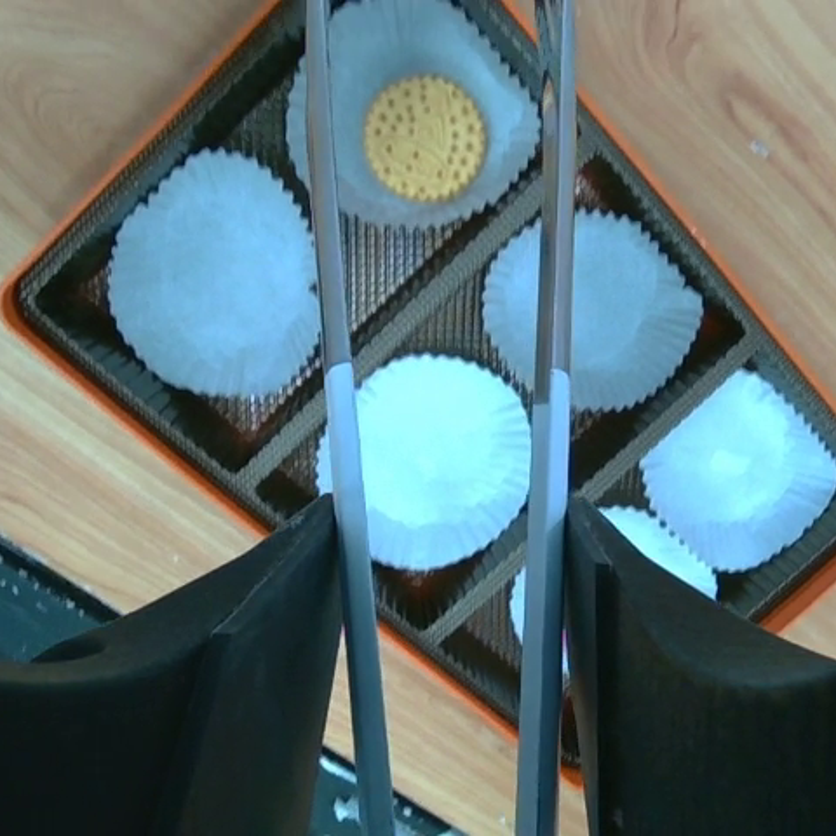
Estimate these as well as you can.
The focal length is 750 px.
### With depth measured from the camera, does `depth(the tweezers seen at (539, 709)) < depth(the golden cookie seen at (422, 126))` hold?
Yes.

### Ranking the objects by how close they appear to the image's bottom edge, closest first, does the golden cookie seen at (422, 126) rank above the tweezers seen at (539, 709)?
No.

